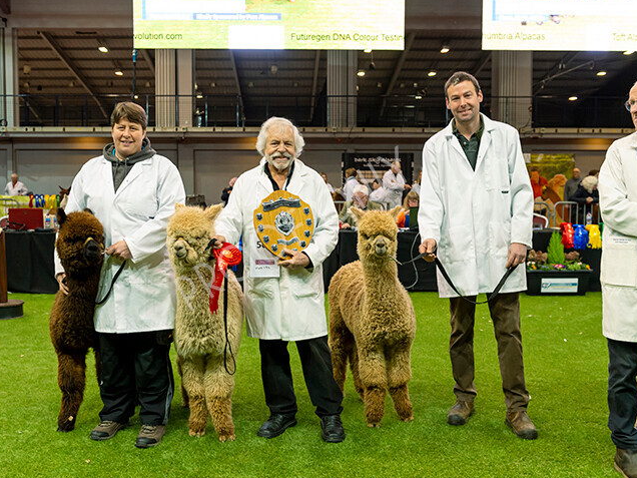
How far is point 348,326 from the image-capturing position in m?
3.18

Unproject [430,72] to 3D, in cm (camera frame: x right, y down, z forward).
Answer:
(492, -736, 2288)

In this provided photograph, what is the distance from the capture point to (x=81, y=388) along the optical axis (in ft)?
9.29

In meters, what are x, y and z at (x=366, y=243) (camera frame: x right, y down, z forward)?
(0.26, 0.02, 2.86)

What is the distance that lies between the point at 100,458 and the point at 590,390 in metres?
3.09

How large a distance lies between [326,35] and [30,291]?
20.0ft

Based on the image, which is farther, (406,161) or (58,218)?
(406,161)

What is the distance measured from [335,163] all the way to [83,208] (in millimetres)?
14550

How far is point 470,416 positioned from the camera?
10.1 feet

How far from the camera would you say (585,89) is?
2563cm

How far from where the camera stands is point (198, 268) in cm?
259

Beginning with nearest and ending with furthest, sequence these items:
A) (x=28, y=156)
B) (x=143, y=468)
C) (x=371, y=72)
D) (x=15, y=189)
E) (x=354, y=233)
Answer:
(x=143, y=468)
(x=354, y=233)
(x=15, y=189)
(x=28, y=156)
(x=371, y=72)

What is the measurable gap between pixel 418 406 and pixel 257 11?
7329mm

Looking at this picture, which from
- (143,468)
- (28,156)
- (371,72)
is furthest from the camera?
(371,72)

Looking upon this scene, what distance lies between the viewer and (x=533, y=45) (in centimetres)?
853

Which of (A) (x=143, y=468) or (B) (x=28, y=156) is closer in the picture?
(A) (x=143, y=468)

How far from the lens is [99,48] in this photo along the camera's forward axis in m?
18.7

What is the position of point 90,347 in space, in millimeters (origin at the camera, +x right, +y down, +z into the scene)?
(-1285, 610, 2859)

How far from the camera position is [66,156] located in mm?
16531

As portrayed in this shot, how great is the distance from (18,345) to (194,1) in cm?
623

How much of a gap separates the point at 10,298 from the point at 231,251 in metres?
5.72

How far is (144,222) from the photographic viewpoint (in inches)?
107

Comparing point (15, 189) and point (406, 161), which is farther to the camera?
point (406, 161)
